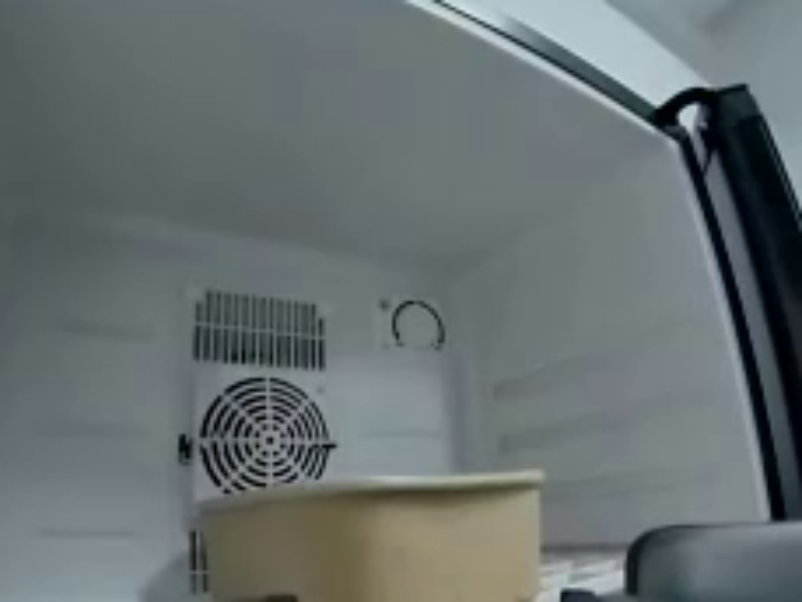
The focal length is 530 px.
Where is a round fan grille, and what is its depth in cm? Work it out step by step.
Location: (260, 435)
Endpoints: (196, 442), (324, 422)
Apparent size = sqrt((324 - 196)^2 + (442 - 422)^2) = 130 px
Physical size ≈ 8.1 cm
Distance = focal length * physical size / apparent size = 530 * 8.1 / 130 = 33.0 cm
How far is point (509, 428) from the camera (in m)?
0.385
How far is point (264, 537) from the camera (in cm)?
16.1
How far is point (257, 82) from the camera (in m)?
0.222
